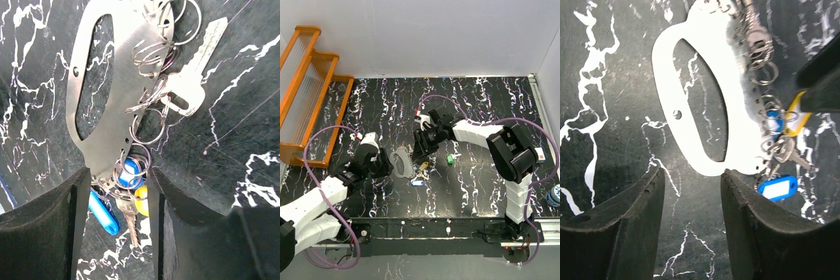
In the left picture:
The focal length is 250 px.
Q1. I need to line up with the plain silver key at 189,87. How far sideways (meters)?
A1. Right 0.041 meters.

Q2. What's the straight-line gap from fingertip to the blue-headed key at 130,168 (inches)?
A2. ~1.5 inches.

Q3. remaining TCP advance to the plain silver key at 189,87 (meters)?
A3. ~0.031 meters.

